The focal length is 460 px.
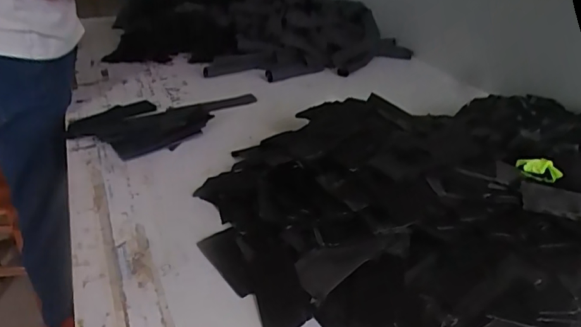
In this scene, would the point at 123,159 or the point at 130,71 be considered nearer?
the point at 123,159

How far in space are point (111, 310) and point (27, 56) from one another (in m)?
0.578

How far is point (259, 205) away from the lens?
0.639m

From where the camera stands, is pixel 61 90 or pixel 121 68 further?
pixel 121 68

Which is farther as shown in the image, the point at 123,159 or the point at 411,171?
the point at 123,159

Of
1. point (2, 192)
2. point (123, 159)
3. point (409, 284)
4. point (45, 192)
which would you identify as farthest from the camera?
point (2, 192)

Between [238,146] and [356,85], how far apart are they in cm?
44.2

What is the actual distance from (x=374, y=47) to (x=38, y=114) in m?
0.803

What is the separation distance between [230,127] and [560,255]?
23.85 inches

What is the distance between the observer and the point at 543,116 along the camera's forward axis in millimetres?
768

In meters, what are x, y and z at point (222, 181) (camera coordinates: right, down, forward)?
(-0.107, 0.028, 0.731)

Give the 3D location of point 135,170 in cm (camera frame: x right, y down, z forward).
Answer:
(-27.1, 1.3, 81.5)

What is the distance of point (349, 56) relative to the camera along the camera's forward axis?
1.228 meters

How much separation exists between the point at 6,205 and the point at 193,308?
1.035 m

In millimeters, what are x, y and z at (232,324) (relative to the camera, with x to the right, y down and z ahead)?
(-62, 173, 500)

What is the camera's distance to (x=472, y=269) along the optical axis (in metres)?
0.498

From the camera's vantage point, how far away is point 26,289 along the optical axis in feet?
4.964

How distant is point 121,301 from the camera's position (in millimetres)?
531

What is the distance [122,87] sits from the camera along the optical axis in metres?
1.199

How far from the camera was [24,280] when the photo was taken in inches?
59.46

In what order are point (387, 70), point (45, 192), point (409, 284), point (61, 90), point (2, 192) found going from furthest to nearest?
point (2, 192)
point (387, 70)
point (45, 192)
point (61, 90)
point (409, 284)

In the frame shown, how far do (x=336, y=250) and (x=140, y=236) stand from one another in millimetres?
280

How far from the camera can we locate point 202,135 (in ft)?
2.965
